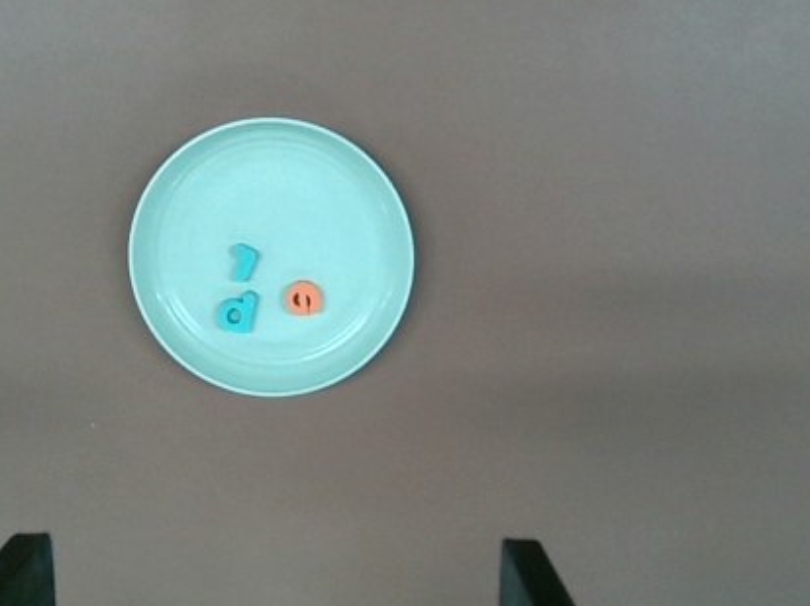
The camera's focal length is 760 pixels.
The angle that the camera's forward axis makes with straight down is 16 deg.
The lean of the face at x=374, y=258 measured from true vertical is 69 deg.
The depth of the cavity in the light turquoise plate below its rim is 0.017 m.
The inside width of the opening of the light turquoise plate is 0.187 m.
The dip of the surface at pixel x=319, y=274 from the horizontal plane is 2 deg.
